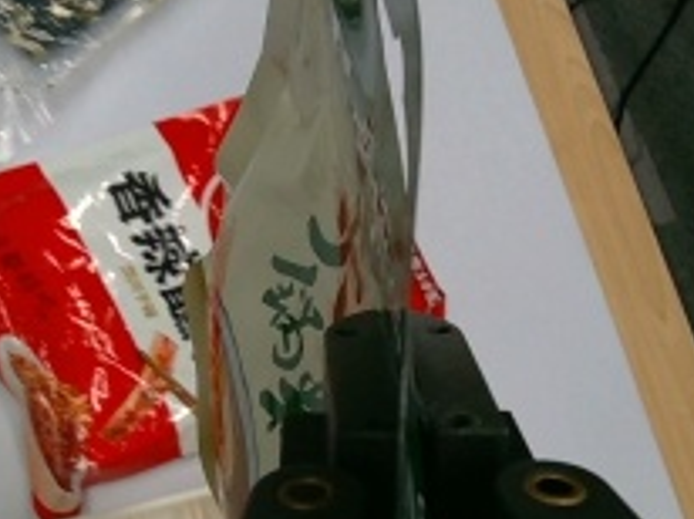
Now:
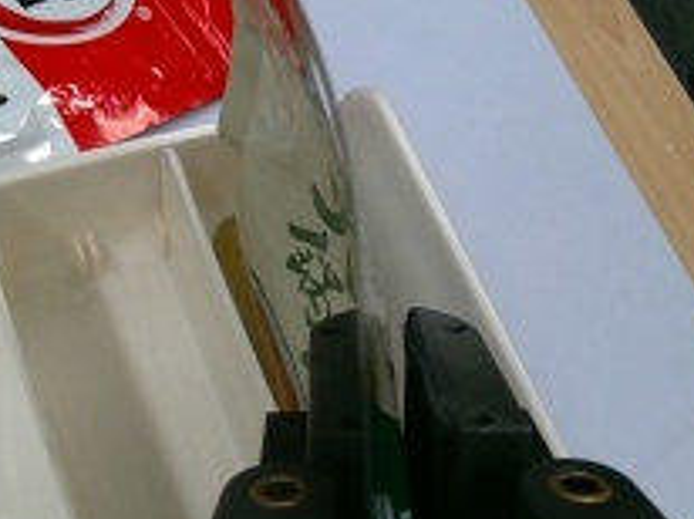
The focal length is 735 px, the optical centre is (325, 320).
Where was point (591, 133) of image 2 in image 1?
[634, 407]
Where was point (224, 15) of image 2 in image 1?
hidden
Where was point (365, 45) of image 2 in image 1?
[489, 326]
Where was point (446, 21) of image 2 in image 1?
[546, 310]
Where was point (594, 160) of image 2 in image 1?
[634, 429]
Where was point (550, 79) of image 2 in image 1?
[612, 361]
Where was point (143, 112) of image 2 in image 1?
hidden
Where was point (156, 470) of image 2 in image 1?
out of view
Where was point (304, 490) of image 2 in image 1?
on the gripper
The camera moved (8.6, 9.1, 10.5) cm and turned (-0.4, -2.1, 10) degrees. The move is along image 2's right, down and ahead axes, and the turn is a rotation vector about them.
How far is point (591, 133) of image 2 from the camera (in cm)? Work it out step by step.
Same point in image 1: (634, 407)
Lens distortion: small
Without the rotation = (634, 407) rotated by (0.4, 2.1, -10) degrees = (676, 345)
Disparity in y = 345 − 133 = 212 px
Pixels from centre = 345 − 320 = 25 px
Depth = (focal length × move down − pixels from centre × move ahead) ÷ disparity = (735 × 9.1 − 25 × 10.5) ÷ 212 = (6688.5 − 262.5) ÷ 212 = 6426 ÷ 212 = 30.3 cm
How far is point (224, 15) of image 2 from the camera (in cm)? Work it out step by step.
Same point in image 1: hidden, so can't triangulate
Estimated depth ≈ 26.9 cm
